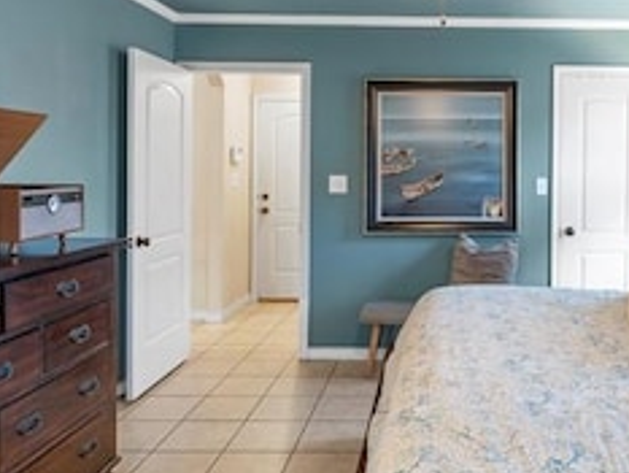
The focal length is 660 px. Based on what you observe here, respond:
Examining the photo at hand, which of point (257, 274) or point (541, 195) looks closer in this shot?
point (541, 195)

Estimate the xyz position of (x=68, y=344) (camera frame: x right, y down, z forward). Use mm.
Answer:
(-859, 374, 2724)

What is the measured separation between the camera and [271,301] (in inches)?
272

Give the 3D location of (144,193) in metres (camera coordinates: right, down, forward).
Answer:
(-0.94, -0.29, 4.16)

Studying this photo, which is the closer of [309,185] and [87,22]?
[87,22]

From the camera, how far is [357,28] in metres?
4.50

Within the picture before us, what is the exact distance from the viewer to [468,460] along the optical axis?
138cm

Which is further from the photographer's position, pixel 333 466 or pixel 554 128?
pixel 554 128

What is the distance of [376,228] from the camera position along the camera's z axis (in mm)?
4643

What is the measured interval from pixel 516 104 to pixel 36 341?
3225 mm

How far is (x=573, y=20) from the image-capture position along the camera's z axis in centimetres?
415

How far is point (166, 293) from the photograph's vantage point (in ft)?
14.9

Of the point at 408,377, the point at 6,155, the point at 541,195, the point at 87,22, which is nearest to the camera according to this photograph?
the point at 408,377

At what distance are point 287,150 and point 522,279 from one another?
3.04 metres

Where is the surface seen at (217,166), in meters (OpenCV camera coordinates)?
(-0.80, -0.67, 6.18)

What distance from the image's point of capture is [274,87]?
669cm

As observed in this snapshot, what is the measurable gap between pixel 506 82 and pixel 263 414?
2.61 m

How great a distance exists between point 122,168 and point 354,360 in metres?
1.99

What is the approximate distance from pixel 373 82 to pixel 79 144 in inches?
73.9

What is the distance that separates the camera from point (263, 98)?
21.9 feet

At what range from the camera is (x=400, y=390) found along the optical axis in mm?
1896

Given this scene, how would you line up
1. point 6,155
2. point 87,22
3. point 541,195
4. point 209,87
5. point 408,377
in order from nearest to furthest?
point 408,377 < point 6,155 < point 87,22 < point 541,195 < point 209,87

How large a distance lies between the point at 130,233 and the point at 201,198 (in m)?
1.78
